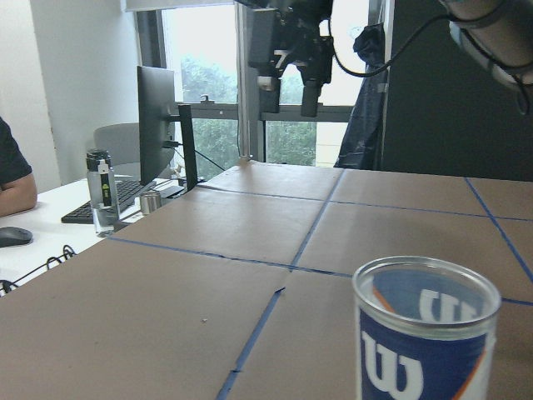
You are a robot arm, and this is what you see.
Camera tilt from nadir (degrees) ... 72
